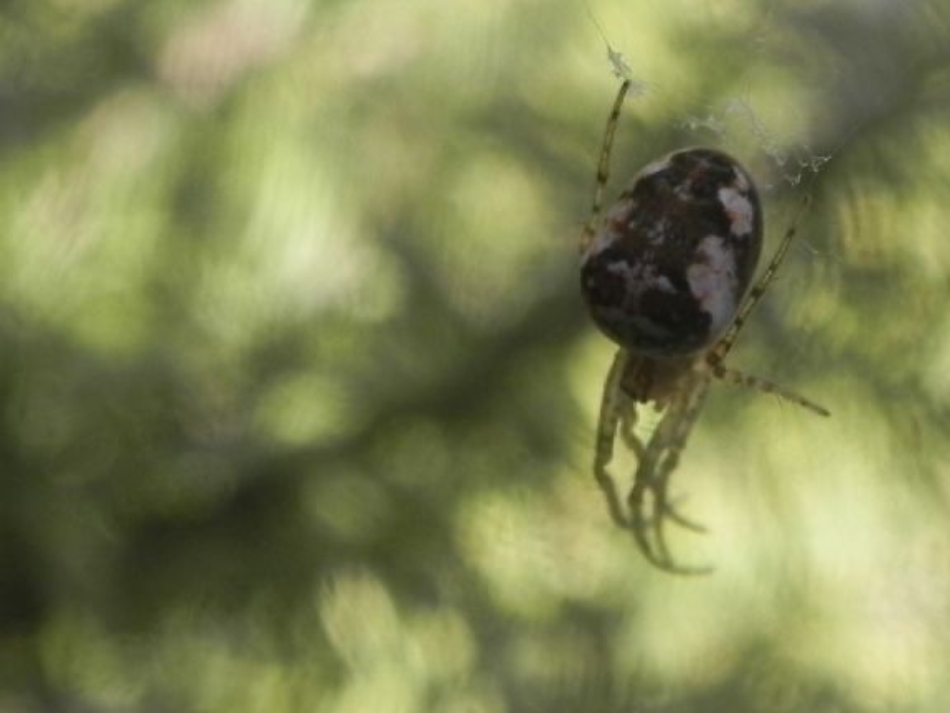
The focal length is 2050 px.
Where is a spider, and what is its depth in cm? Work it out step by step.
Position in the image: (673, 314)
Endpoints: (649, 557), (688, 151)
Span in pixels = sqrt((688 - 649)^2 + (557 - 151)^2) = 408 px
Actual span: about 1.1 cm
Depth = focal length * actual span / span in pixels = 2050 * 1.1 / 408 = 5.5 cm
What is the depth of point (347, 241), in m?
0.055
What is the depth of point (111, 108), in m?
0.055
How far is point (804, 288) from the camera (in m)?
0.057
